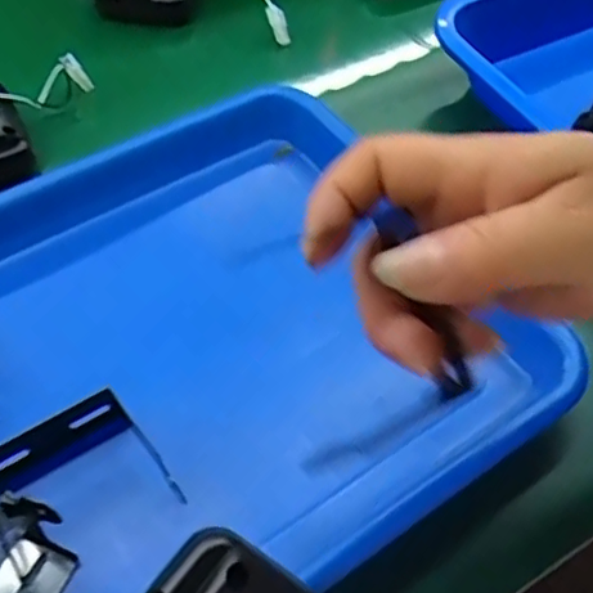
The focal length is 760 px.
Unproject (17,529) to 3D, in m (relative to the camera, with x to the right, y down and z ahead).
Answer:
(-0.107, 0.089, 0.299)

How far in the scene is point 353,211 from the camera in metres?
0.229

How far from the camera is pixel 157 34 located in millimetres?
549

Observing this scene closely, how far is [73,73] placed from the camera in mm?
476

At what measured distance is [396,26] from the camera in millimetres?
594

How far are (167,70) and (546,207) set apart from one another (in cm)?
41.7

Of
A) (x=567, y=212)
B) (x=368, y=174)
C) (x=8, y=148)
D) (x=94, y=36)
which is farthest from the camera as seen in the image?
(x=94, y=36)

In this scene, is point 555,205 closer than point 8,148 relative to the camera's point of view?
Yes

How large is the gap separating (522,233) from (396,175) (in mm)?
42

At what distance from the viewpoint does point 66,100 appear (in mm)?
473

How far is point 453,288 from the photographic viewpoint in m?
0.211

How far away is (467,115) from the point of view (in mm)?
497

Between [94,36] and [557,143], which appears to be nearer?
[557,143]

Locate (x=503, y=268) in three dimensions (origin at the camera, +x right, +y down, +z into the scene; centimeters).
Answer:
(5.7, -0.8, 20.8)

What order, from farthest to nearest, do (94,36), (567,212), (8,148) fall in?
(94,36), (8,148), (567,212)

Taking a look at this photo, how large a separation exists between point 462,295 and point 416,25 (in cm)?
43.3

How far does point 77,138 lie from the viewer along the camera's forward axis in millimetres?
506

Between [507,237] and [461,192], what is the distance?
0.074ft

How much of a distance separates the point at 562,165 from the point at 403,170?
0.045 meters

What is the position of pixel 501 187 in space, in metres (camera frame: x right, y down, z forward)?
(0.059, -0.031, 0.216)

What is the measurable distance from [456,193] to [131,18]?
1.297 ft

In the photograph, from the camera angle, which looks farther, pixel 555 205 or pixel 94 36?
pixel 94 36

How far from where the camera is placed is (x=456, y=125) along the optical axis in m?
0.506
